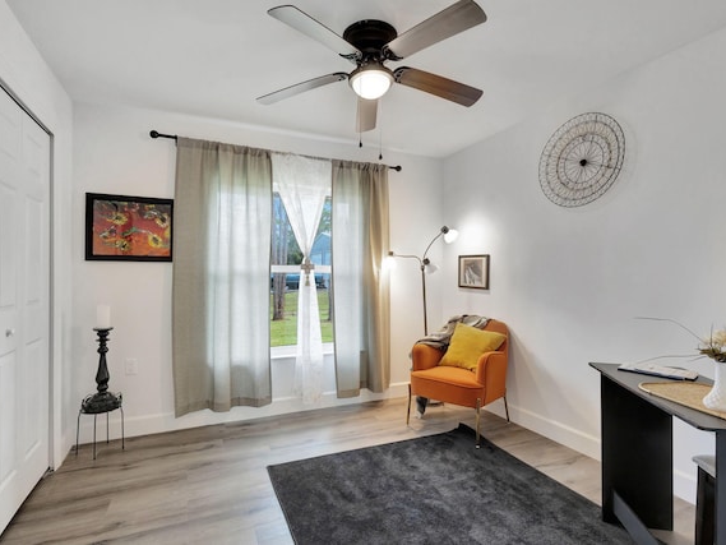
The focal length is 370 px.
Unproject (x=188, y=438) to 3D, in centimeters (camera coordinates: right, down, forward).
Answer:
(-136, 129, 286)

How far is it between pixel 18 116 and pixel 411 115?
2.51 meters

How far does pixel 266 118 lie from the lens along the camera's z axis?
3.06 meters

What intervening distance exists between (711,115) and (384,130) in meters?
2.17

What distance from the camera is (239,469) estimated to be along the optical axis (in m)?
2.43

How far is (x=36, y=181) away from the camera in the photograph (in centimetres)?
211

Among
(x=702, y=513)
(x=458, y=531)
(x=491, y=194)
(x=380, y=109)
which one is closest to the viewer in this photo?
(x=702, y=513)

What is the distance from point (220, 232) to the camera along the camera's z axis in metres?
3.07

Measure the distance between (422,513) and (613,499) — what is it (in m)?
0.95

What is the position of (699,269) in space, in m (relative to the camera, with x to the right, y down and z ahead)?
(1.85, -0.01, 2.10)

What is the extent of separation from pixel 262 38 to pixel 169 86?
93 centimetres

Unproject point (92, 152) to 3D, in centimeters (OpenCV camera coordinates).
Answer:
(-203, -90, 274)

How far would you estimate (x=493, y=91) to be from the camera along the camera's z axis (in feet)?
8.73

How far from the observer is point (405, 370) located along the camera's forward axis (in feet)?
12.9

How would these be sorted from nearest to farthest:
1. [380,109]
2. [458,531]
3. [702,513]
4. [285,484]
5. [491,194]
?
[702,513]
[458,531]
[285,484]
[380,109]
[491,194]

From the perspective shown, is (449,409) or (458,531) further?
(449,409)

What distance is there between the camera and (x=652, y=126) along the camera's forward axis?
2318mm

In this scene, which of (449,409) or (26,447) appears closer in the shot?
(26,447)

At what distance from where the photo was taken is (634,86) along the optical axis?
239 cm

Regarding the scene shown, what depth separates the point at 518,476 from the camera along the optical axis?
7.76ft

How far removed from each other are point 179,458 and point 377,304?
2.04m

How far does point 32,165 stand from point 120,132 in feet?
2.93
